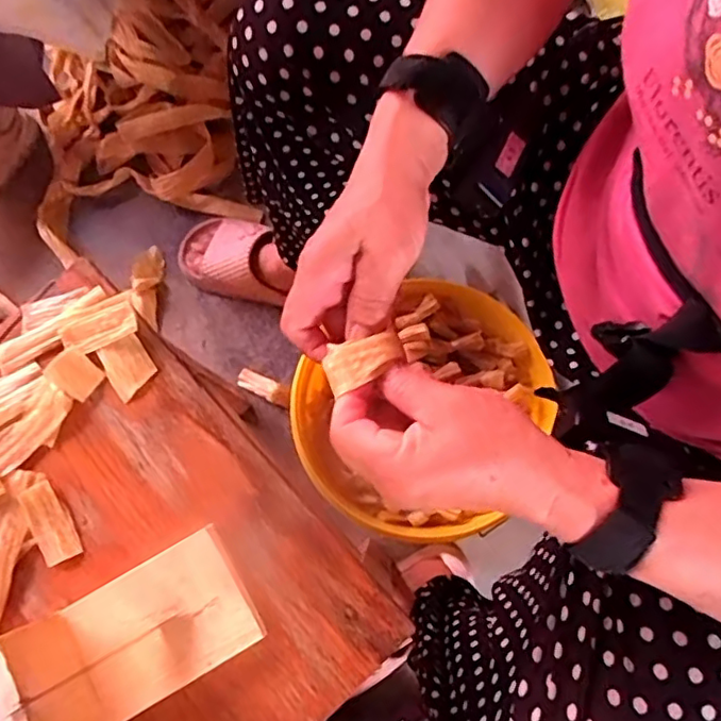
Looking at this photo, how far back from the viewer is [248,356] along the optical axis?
0.840 m

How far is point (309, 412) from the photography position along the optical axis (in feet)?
2.069

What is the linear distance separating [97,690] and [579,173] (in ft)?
1.488

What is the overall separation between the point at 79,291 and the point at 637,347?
1.197 ft

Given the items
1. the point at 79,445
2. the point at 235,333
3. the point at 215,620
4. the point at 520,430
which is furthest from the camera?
the point at 235,333

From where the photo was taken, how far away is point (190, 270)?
846 mm

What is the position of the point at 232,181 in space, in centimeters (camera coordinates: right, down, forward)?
(-18.4, -25.7, 89.3)

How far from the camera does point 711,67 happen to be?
24.4cm

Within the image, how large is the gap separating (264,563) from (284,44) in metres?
0.349

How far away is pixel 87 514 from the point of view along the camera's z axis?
40.6cm

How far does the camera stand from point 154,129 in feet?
2.832

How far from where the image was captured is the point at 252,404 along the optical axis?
32.58 inches

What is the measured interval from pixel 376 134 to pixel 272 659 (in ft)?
1.049

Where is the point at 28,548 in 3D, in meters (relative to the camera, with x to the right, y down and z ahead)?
(-0.215, 0.121, 0.403)

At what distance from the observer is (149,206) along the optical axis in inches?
34.74

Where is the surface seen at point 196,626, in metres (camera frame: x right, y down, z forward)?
(-0.099, 0.161, 0.375)

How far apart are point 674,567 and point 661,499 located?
32 mm

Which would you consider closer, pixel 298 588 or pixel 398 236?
pixel 398 236

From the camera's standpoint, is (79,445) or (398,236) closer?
(398,236)

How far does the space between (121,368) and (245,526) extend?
0.134 m

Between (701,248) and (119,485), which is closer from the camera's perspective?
(701,248)

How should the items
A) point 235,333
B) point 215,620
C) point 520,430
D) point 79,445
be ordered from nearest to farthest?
point 520,430, point 215,620, point 79,445, point 235,333

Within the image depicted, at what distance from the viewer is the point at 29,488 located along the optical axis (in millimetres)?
403
